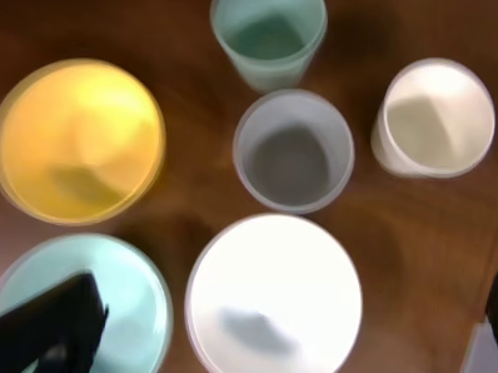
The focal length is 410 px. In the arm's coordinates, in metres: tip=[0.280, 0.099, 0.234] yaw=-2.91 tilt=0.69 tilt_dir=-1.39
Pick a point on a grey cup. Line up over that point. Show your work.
Grey cup: pixel (294, 147)
Going straight down, the gripper lands at: (286, 259)
Gap right in the image ≈ 0.005 m
Gap up in the image ≈ 0.090 m
Image right, in the arm's axes = (cos(yaw), sin(yaw)) = (cos(-2.91), sin(-2.91)) = (-0.973, -0.230)
Image up, in the arm's axes = (-sin(yaw), cos(yaw)) = (0.230, -0.973)
Move = gap right · image right + gap up · image up = 0.005 · (-0.973, -0.230) + 0.090 · (0.230, -0.973) = (0.016, -0.089) m
New position = tip + move = (0.280, 0.099) + (0.016, -0.089) = (0.296, 0.010) m
Distance to move = √(0.016² + (-0.089)²) = 0.090 m
Lined up before moving (within 0.02 m)? 0.090 ≥ 0.02, so no
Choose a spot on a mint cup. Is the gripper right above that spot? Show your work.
Mint cup: pixel (267, 9)
Going straight down, the gripper lands at: (286, 259)
Gap right in the image ≈ -0.019 m
Gap up in the image ≈ 0.195 m
Image right, in the arm's axes = (cos(yaw), sin(yaw)) = (cos(-2.91), sin(-2.91)) = (-0.973, -0.230)
Image up, in the arm's axes = (-sin(yaw), cos(yaw)) = (0.230, -0.973)
Move = gap right · image right + gap up · image up = -0.019 · (-0.973, -0.230) + 0.195 · (0.230, -0.973) = (0.063, -0.185) m
New position = tip + move = (0.280, 0.099) + (0.063, -0.185) = (0.343, -0.086) m
Distance to move = √(0.063² + (-0.185)²) = 0.195 m
Lined up (within 0.02 m)? 0.195 ≥ 0.02, so no
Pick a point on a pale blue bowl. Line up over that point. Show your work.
Pale blue bowl: pixel (133, 291)
Going straight down, the gripper lands at: (286, 259)
Gap right in the image ≈ -0.118 m
Gap up in the image ≈ -0.026 m
Image right, in the arm's axes = (cos(yaw), sin(yaw)) = (cos(-2.91), sin(-2.91)) = (-0.973, -0.230)
Image up, in the arm's axes = (-sin(yaw), cos(yaw)) = (0.230, -0.973)
Move = gap right · image right + gap up · image up = -0.118 · (-0.973, -0.230) + (-0.026) · (0.230, -0.973) = (0.109, 0.052) m
New position = tip + move = (0.280, 0.099) + (0.109, 0.052) = (0.389, 0.151) m
Distance to move = √(0.109² + 0.052²) = 0.121 m
Lined up before moving (within 0.02 m)? 0.121 ≥ 0.02, so no
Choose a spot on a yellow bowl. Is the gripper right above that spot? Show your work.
Yellow bowl: pixel (78, 130)
Going straight down, the gripper lands at: (286, 259)
Gap right in the image ≈ -0.176 m
Gap up in the image ≈ 0.101 m
Image right, in the arm's axes = (cos(yaw), sin(yaw)) = (cos(-2.91), sin(-2.91)) = (-0.973, -0.230)
Image up, in the arm's axes = (-sin(yaw), cos(yaw)) = (0.230, -0.973)
Move = gap right · image right + gap up · image up = -0.176 · (-0.973, -0.230) + 0.101 · (0.230, -0.973) = (0.194, -0.058) m
New position = tip + move = (0.280, 0.099) + (0.194, -0.058) = (0.474, 0.041) m
Distance to move = √(0.194² + (-0.058)²) = 0.202 m
Lined up (within 0.02 m)? 0.202 ≥ 0.02, so no
